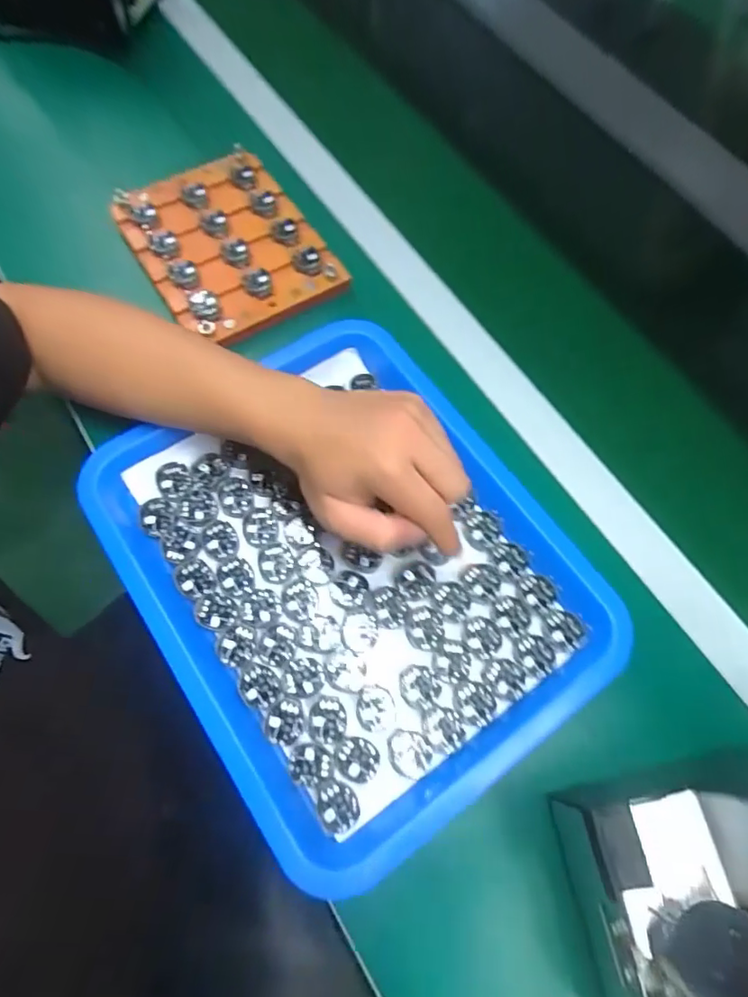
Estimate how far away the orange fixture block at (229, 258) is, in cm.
49.7
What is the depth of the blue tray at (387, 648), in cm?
38.7
